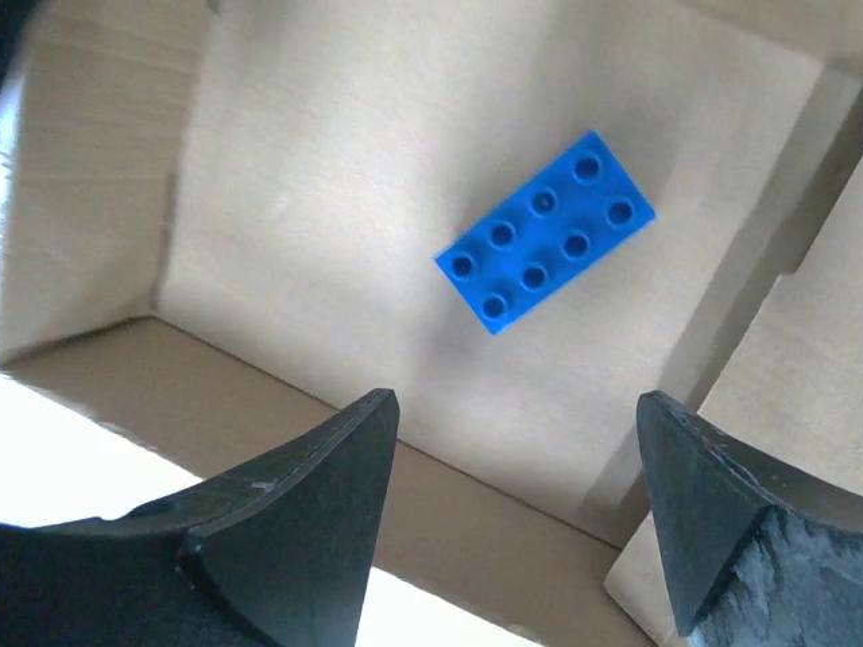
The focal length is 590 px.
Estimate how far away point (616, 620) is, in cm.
18.9
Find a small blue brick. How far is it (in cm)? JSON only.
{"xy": [579, 208], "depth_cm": 17.3}
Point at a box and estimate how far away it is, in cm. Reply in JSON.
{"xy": [269, 144], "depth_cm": 21.1}
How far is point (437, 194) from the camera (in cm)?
20.4
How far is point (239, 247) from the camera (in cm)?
22.3
